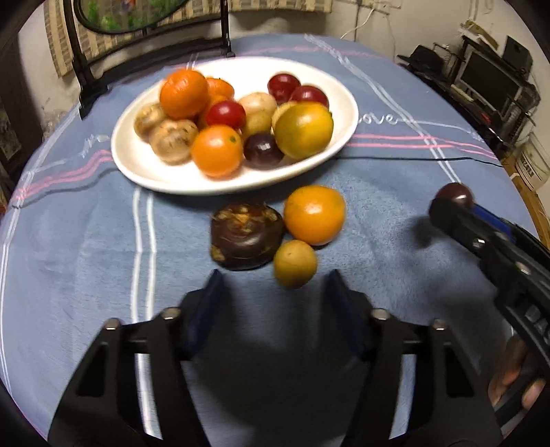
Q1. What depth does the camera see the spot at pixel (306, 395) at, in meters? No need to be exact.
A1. 0.09 m.

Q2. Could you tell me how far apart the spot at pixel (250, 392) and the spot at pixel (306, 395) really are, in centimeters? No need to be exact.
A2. 3 cm.

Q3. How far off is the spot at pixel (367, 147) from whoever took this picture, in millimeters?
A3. 187 mm.

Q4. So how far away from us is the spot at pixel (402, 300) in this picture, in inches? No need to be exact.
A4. 5 in.

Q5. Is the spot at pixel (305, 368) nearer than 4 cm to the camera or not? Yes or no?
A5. No.

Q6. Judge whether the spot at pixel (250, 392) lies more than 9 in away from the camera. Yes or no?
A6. No.

